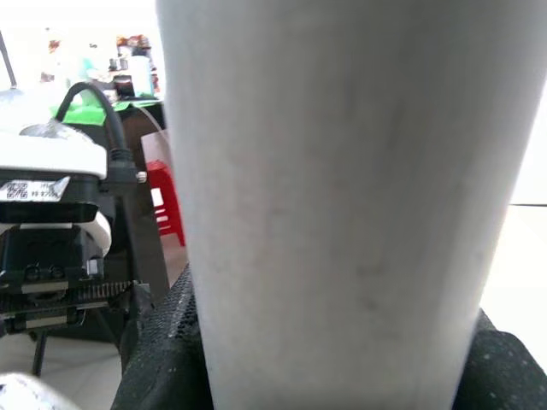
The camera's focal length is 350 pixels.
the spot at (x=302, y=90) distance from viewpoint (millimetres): 40
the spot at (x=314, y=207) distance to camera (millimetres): 44
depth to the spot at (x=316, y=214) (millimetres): 45
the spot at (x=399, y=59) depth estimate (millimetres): 37
